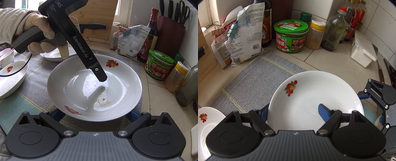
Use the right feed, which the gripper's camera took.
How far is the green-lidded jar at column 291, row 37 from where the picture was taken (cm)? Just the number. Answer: 22.7
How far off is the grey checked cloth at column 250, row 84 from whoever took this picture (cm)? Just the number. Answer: 20.0
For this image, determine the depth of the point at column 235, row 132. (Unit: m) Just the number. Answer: 0.051
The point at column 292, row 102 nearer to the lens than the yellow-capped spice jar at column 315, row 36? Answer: yep
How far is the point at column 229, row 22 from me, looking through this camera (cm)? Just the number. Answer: 16.0
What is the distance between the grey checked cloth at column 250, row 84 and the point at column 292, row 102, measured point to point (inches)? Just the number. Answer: 4.6
